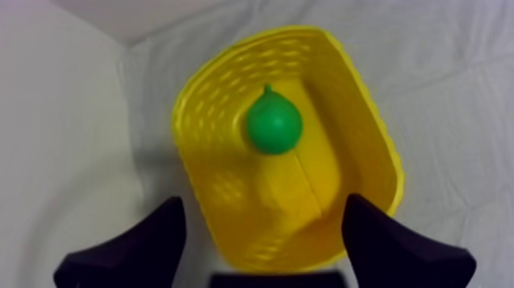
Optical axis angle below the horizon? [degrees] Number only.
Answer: 72
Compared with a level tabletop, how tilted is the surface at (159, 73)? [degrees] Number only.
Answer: 0
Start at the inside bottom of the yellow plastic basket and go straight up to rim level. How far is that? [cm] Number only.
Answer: 11
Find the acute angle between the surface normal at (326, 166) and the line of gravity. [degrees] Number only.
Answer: 1
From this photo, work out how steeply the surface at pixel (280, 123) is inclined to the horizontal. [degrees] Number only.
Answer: 23
